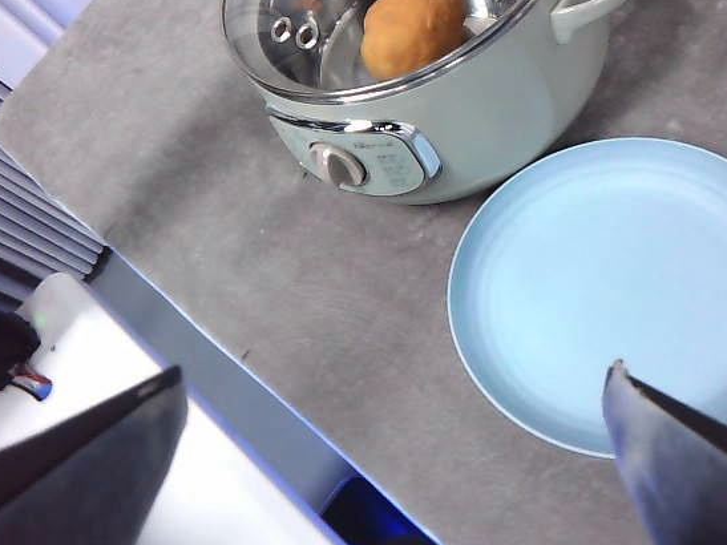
- Depth of the plate @ [633, 289] from the viewer (cm)? A rough figure will do.
- About 36cm
- How far does the spot at pixel [519, 489] lie from the point of view of this shot (cm)? A rough figure will do.
- About 34cm
- In three-dimensional space, how far apart are the plate @ [633, 289] and the spot at pixel [556, 71] (cm)? A rough figure will do.
- About 14cm
- Depth reading at the spot at pixel [683, 279] (cm)? A rough figure will do.
- About 35cm
